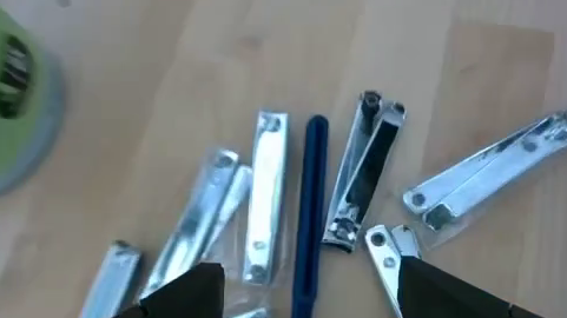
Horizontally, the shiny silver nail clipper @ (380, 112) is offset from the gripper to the right.
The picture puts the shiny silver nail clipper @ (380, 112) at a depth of 18 centimetres.
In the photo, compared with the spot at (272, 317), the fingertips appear higher.
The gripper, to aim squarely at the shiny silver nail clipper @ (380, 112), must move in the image up.
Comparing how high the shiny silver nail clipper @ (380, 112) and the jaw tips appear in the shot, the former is higher.
